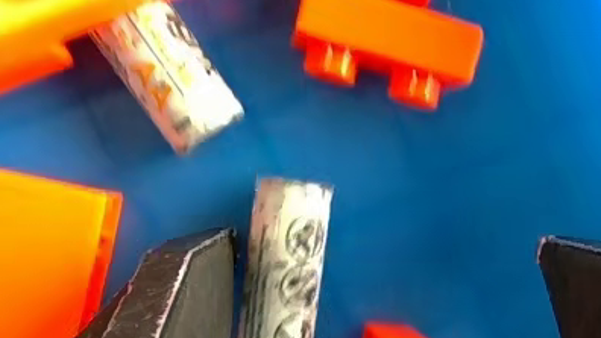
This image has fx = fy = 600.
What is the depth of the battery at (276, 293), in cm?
9.9
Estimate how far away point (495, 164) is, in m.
0.110
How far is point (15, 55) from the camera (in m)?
0.083
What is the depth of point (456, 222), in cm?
11.2
